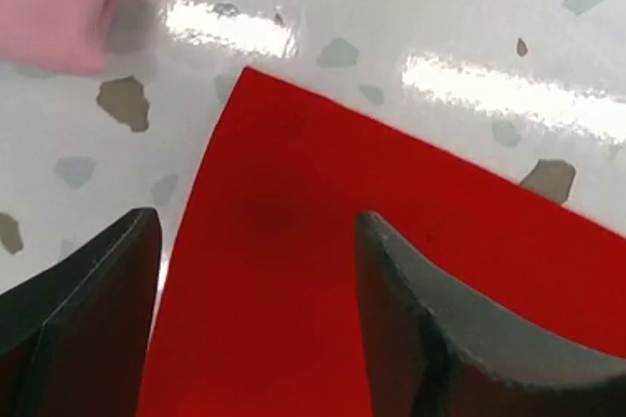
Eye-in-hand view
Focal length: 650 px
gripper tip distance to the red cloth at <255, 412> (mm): 84
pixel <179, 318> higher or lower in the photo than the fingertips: lower
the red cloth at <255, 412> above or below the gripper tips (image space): below
